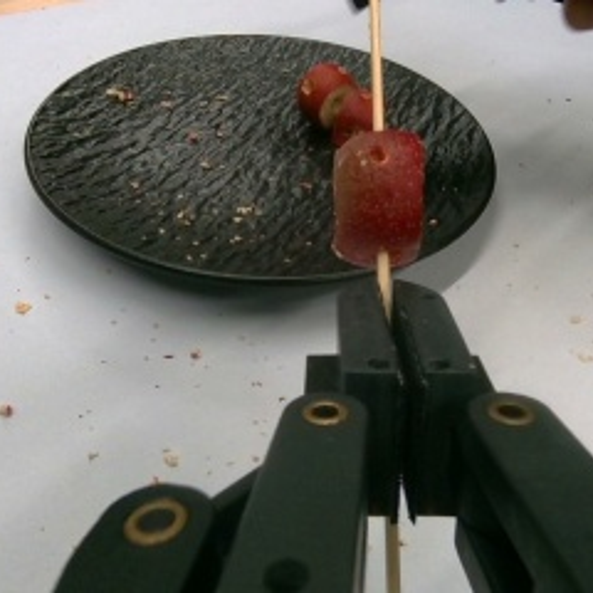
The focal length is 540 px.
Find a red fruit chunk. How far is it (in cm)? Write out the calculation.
Location: (379, 161)
Opposite edges: (379, 132), (379, 250)
Span in pixels = 250 - 132 = 118 px
Actual span ≈ 2.2 cm
Depth = focal length * actual span / span in pixels = 540 * 2.2 / 118 = 10.1 cm
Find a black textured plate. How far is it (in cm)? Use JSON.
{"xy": [179, 156], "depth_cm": 24.3}
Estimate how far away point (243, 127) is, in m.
0.27
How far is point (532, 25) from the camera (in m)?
0.45
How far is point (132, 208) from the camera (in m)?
0.21
